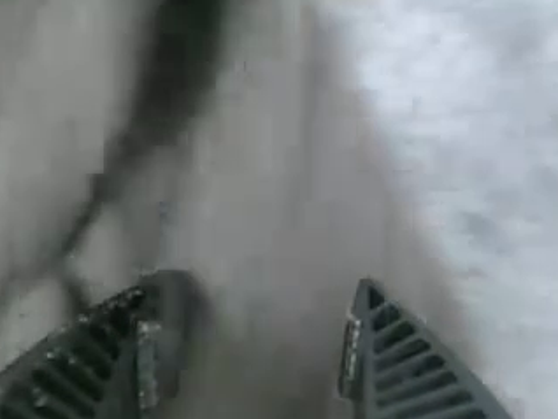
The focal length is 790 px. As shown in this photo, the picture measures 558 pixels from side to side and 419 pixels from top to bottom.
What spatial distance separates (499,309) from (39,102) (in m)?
0.09

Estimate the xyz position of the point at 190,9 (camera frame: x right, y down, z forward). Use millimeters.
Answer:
(-15, -35, 135)

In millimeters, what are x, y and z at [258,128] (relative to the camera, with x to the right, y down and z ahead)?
(-3, -14, 134)

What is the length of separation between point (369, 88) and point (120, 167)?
4.7 cm

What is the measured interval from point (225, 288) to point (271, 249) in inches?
0.42

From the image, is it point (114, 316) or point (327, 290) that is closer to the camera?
point (114, 316)

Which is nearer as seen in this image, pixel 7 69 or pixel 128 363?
pixel 128 363

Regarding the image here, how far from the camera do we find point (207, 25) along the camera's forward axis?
0.14 meters

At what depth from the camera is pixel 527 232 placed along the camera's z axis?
0.15 meters

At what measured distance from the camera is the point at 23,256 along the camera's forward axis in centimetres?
14.2

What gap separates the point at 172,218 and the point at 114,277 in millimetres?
16

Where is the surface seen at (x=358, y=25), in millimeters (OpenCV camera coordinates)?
(14, -32, 136)

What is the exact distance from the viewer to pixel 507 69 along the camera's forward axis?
144mm

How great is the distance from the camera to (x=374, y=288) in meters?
0.13

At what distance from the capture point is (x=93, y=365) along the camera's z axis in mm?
109

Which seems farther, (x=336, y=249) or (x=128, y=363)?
(x=336, y=249)

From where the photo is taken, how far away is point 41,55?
13.6 centimetres

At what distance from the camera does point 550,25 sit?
144 mm

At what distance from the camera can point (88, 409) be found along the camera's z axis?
99 millimetres

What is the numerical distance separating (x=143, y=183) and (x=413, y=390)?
0.210 feet
